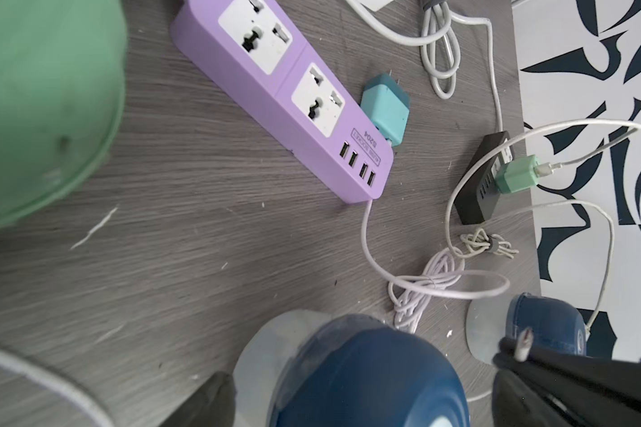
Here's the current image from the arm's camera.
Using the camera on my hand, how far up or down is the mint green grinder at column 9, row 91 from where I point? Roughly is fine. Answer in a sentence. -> The up/down offset of the mint green grinder at column 9, row 91 from the tool axis, in the gripper frame, is 8 centimeters up.
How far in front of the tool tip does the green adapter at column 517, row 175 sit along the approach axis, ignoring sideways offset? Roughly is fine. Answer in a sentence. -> In the gripper's forward direction, the gap from the tips to the green adapter at column 517, row 175 measures 30 centimeters.
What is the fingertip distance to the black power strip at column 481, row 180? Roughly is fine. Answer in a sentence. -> The black power strip at column 481, row 180 lies roughly 34 centimeters from the fingertips.
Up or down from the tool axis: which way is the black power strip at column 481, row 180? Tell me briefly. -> The gripper should go down.
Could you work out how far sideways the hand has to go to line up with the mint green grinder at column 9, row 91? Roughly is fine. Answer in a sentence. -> I need to move sideways to line up with the mint green grinder at column 9, row 91, and the move is 6 centimeters left.
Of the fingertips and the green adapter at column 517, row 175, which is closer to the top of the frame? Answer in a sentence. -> The green adapter at column 517, row 175 is closer to the top edge than the fingertips.
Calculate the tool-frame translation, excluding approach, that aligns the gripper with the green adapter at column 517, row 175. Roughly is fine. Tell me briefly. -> The gripper should go 21 centimeters right and 4 centimeters down.
